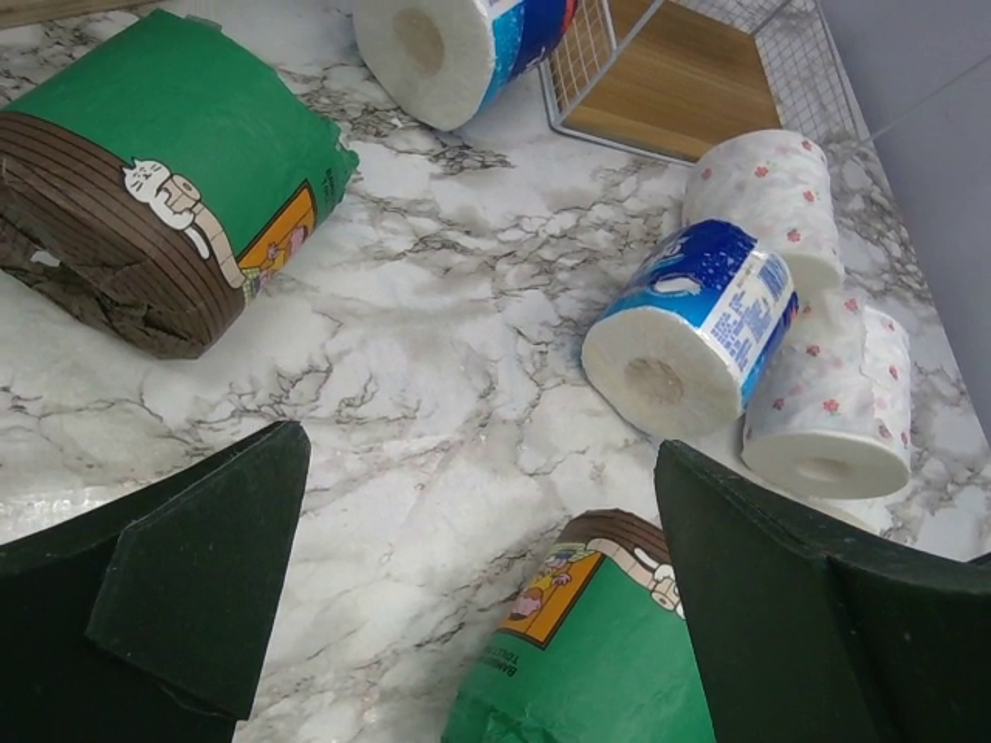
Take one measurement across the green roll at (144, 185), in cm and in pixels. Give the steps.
Real size ≈ 14.3 cm
Endpoints: (48, 296), (256, 58)
Apparent size = √((256 − 48)² + (296 − 58)²) = 316 px
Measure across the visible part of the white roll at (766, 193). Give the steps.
Real size ≈ 12.2 cm
Endpoints: (704, 154), (839, 240)
Apparent size = √((839 − 704)² + (240 − 154)²) = 160 px
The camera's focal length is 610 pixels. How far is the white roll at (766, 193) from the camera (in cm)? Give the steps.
Distance from the camera = focal length × real size / apparent size = 610 × 12.2 / 160 = 46.5 cm
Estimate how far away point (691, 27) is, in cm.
60.8
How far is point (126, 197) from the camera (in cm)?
21.8
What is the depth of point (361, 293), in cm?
36.7
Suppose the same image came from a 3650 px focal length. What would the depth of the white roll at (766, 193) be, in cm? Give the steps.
Distance from the camera = focal length × real size / apparent size = 3650 × 12.2 / 160 = 278.3 cm
